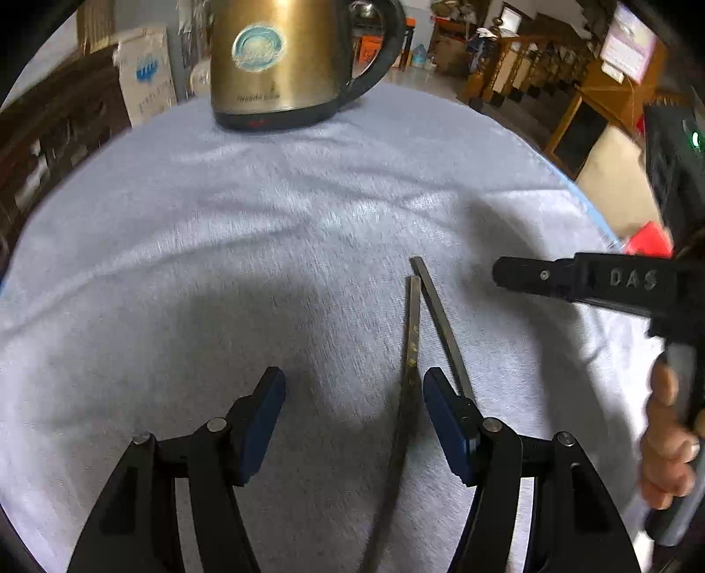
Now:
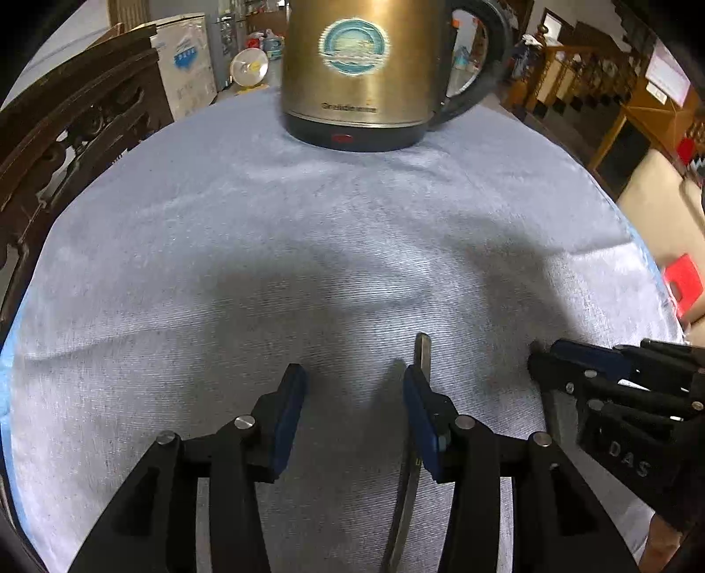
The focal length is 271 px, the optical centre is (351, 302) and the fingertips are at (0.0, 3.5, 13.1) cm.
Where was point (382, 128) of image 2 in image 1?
[288, 110]
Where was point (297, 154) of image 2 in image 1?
[221, 140]
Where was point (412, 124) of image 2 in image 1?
[317, 104]
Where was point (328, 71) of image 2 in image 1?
[239, 71]
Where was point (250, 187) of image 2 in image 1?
[181, 169]
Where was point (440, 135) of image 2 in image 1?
[352, 112]
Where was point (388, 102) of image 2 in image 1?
[291, 88]
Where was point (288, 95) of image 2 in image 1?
[215, 96]
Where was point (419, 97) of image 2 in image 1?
[319, 80]
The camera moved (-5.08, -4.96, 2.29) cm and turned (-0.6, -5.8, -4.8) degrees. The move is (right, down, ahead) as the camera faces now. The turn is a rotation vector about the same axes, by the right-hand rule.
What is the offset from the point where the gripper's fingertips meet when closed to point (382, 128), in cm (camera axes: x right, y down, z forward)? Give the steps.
Same point in image 1: (288, 110)
Lens distortion: too large to triangulate
Depth by eye: about 19.1 cm
Right of the camera: about 2.5 cm
Down from the camera: about -14.6 cm
Offset = (right, down, depth) - fingertips = (2.5, -14.6, 19.1) - (0.0, 3.5, 13.1) = (2.5, -18.1, 6.0) cm
Would the fingertips close on that exact spot? no
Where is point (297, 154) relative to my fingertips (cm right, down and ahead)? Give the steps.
Same point in image 1: (221, 140)
Lens distortion: too large to triangulate
Depth by eye: about 20.4 cm
Right of the camera: about -4.7 cm
Down from the camera: about -12.7 cm
Offset = (right, down, depth) - fingertips = (-4.7, -12.7, 20.4) - (0.0, 3.5, 13.1) = (-4.7, -16.2, 7.3) cm
Would the fingertips close on that exact spot? no
